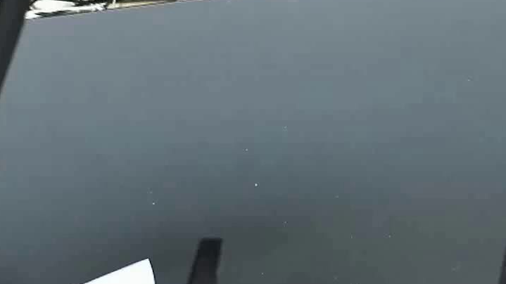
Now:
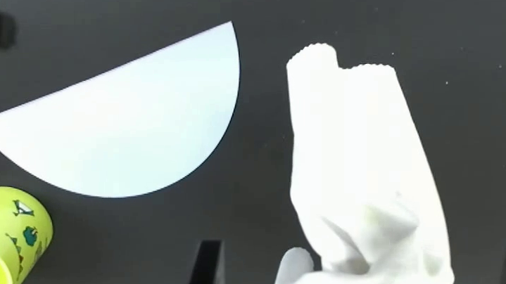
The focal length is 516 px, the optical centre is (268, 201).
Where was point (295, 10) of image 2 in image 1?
[195, 251]
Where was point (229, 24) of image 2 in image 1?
[148, 261]
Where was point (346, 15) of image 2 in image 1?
[231, 252]
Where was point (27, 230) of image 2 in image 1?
out of view
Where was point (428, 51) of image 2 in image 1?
[289, 272]
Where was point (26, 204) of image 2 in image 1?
out of view
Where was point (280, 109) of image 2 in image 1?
out of view
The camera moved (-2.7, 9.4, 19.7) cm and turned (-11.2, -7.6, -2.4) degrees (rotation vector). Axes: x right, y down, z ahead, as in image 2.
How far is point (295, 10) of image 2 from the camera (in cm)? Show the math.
Match in image 1: (195, 251)
Lens distortion: small
Corrected for the turn = (195, 251) rotated by (11.2, 7.6, 2.4) degrees = (264, 148)
Parallax in y = 148 - 10 = 138 px
Pixels from centre = 148 - 201 = -53 px
Depth = (focal length × move down - pixels from centre × move ahead) / parallax = (516 × 9.4 - (-53) × 19.7) / 138 = (4850.4 - (-1044.1)) / 138 = 5894.5 / 138 = 42.7 cm
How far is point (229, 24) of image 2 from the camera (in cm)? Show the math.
Match in image 1: (148, 261)
Lens distortion: small
Corrected for the turn = (148, 261) rotated by (11.2, 7.6, 2.4) degrees = (219, 156)
Parallax in y = 156 - 24 = 132 px
Pixels from centre = 156 - 201 = -45 px
Depth = (focal length × move down - pixels from centre × move ahead) / parallax = (516 × 9.4 - (-45) × 19.7) / 132 = (4850.4 - (-886.5)) / 132 = 5736.9 / 132 = 43.5 cm
